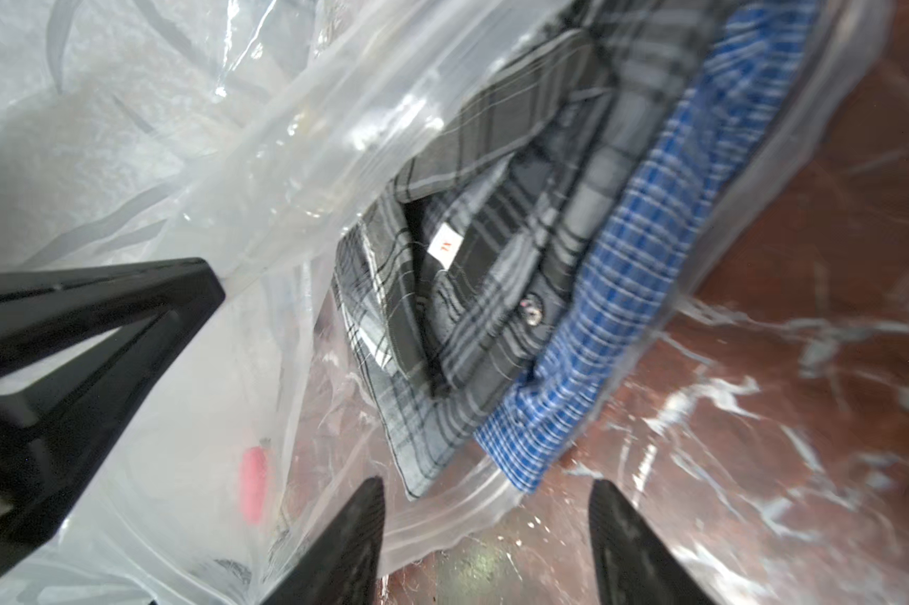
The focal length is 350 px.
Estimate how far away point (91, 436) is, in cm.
10.6
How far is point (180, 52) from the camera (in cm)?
51.6
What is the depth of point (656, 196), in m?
0.12
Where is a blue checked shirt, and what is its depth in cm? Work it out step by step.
Location: (713, 131)
Opposite edges: (621, 199), (693, 242)
Span in pixels = √((693 − 621)² + (242 − 199)²) = 84 px
Real span ≈ 2.9 cm
Distance from the camera = focal length × real span / span in pixels = 350 × 2.9 / 84 = 12.1 cm
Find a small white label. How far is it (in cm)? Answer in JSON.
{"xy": [447, 240], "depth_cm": 18.4}
